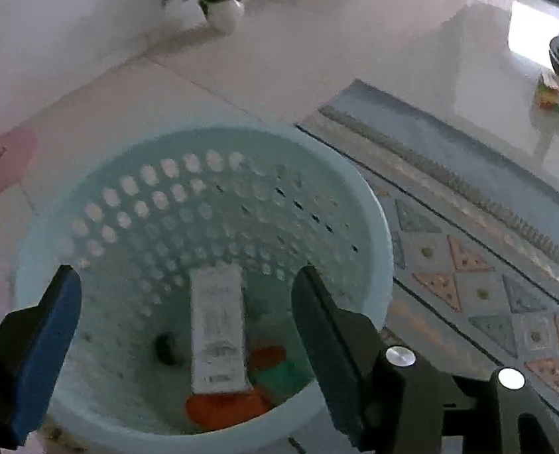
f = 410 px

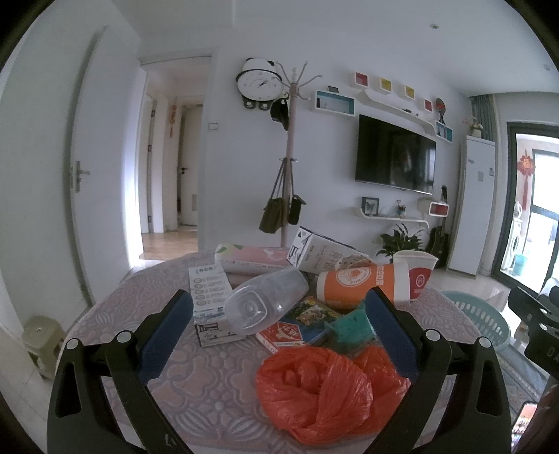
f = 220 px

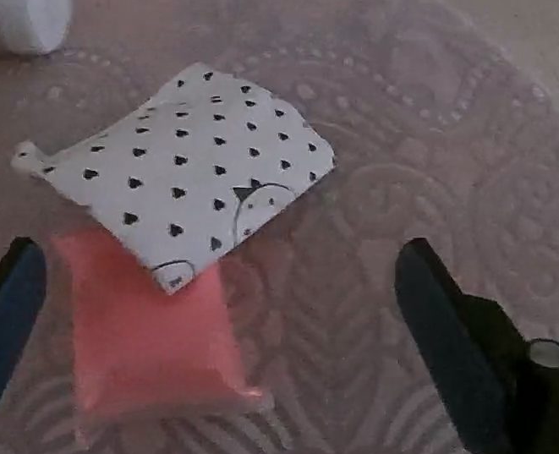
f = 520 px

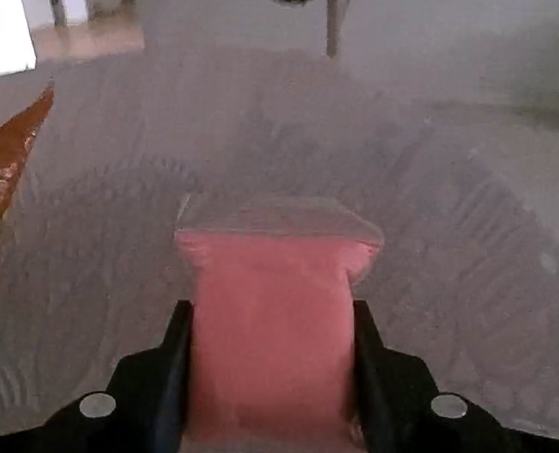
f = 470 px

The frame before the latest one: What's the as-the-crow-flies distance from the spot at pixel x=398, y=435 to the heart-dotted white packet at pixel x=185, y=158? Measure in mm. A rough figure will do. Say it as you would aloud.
ninety-one millimetres
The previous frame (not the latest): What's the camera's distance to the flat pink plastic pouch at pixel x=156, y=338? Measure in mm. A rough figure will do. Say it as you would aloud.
one hundred fifteen millimetres
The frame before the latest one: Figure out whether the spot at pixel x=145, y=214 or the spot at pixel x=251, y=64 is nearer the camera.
the spot at pixel x=145, y=214
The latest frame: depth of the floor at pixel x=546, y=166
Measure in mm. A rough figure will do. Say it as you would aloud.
one thousand four hundred sixteen millimetres
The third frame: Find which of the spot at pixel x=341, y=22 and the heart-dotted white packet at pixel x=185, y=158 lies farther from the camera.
the spot at pixel x=341, y=22
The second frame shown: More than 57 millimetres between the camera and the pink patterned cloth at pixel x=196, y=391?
yes
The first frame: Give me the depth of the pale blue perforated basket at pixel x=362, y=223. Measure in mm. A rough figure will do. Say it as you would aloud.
two hundred sixty-three millimetres
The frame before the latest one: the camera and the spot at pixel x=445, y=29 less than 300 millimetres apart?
yes
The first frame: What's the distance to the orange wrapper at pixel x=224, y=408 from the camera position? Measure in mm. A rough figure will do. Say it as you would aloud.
three hundred seventy-seven millimetres
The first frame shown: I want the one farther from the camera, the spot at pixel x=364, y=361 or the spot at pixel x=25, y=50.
the spot at pixel x=25, y=50
